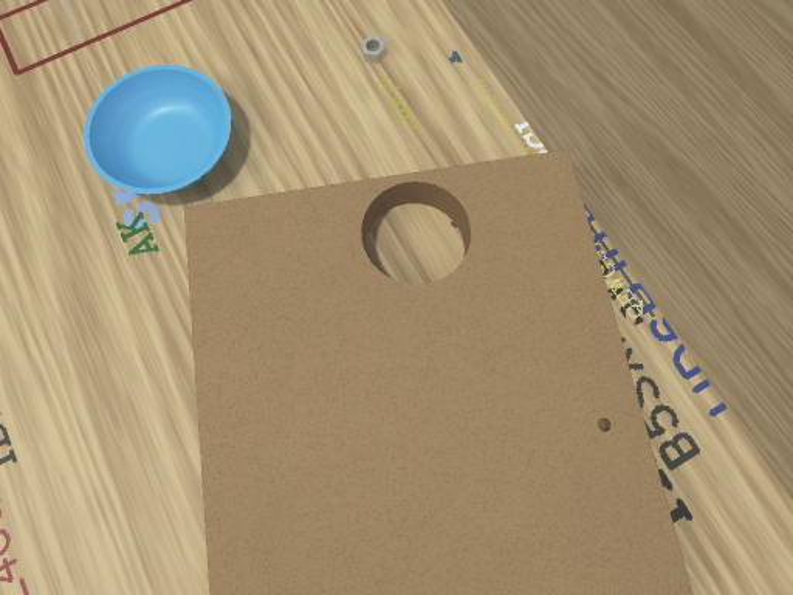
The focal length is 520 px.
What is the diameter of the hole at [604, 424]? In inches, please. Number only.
0.2

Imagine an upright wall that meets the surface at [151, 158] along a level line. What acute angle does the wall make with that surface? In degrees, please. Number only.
90

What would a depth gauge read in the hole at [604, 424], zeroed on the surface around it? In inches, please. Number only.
0.2

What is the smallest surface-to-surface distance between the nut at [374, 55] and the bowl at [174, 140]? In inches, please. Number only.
3.3

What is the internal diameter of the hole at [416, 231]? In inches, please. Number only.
2.1

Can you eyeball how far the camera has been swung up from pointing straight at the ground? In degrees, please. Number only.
15

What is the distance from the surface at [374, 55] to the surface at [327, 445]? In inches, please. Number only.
8.7

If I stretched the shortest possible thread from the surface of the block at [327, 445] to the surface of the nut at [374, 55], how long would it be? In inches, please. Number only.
3.5

